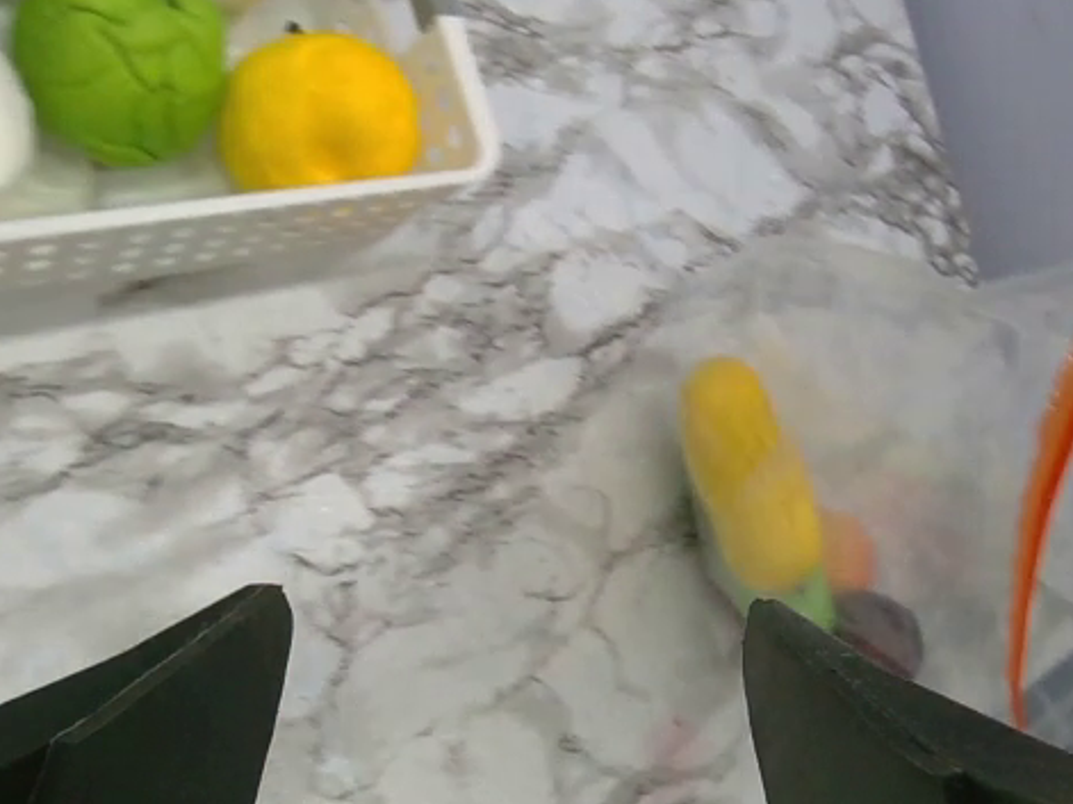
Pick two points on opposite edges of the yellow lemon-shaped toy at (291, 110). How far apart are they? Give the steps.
Physical span ~ 7.1 cm
Edges: (223, 117), (415, 98)
Span in pixels = sqrt((415 - 223)**2 + (117 - 98)**2) = 193 px
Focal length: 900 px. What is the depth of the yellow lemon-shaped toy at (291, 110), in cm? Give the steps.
Distance = focal length * physical span / span in pixels = 900 * 7.1 / 193 = 33.1 cm
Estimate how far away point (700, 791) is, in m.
0.462
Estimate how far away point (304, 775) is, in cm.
35.1
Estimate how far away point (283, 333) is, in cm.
37.1
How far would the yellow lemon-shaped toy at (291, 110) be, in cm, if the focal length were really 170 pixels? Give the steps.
Distance = focal length * physical span / span in pixels = 170 * 7.1 / 193 = 6.3 cm
